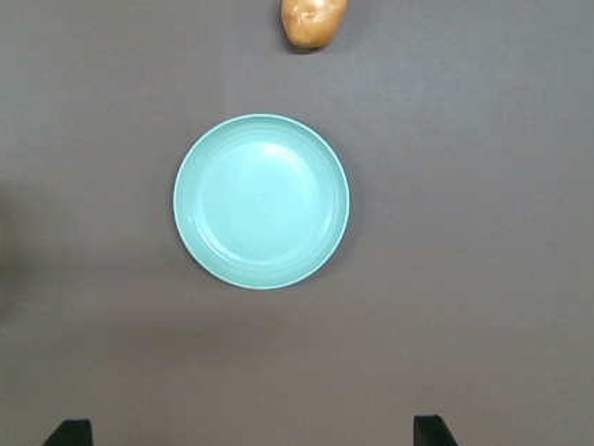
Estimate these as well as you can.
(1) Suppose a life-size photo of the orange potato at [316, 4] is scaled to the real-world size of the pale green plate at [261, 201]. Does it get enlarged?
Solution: Yes
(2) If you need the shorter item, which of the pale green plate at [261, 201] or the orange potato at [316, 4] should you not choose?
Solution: The pale green plate
